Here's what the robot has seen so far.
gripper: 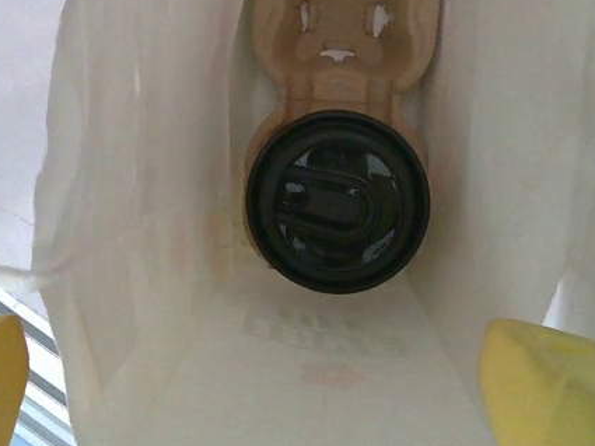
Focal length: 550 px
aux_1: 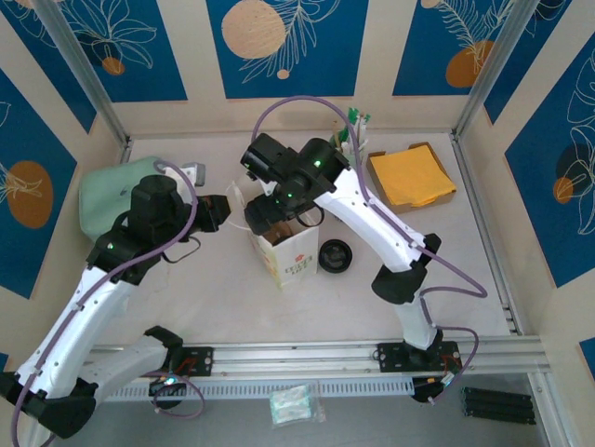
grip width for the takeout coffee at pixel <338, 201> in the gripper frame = 9 centimeters
